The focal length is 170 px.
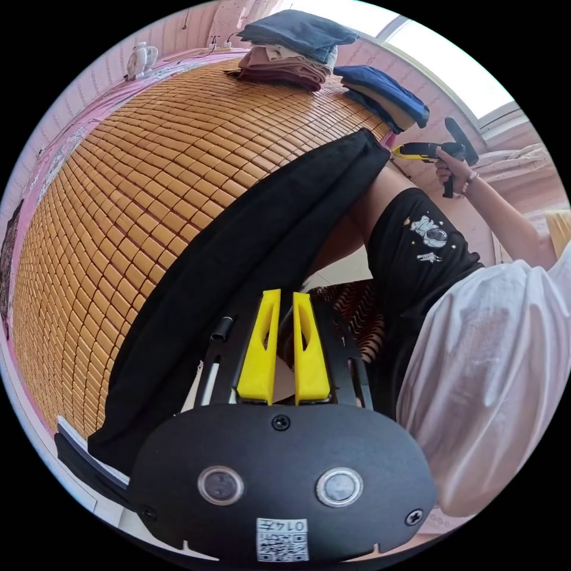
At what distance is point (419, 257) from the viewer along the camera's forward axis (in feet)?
0.738

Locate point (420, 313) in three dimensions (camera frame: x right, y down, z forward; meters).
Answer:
(0.209, 0.033, 0.211)

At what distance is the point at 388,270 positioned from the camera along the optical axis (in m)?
0.266

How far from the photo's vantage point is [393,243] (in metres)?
0.264

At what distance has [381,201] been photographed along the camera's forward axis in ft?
0.924

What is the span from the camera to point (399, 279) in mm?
248

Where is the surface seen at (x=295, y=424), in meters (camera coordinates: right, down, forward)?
(0.003, 0.043, 0.045)

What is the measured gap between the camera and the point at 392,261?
0.262 meters

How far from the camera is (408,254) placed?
9.43 inches

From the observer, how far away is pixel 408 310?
0.233 metres

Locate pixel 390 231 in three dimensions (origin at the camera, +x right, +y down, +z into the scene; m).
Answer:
(0.195, -0.112, 0.268)

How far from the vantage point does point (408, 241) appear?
242 millimetres
